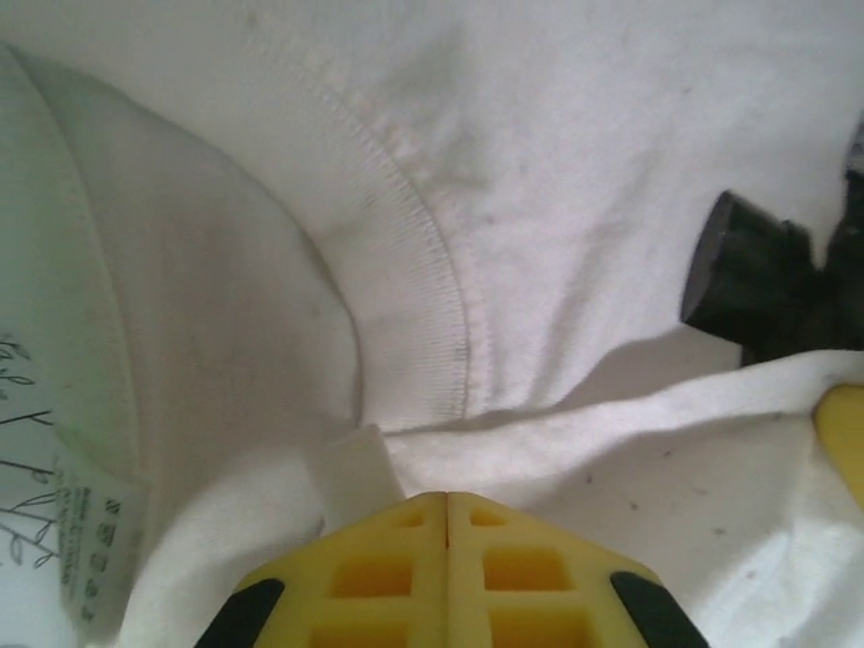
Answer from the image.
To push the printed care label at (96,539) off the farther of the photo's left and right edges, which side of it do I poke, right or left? left
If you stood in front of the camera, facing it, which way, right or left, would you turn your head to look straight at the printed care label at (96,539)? right
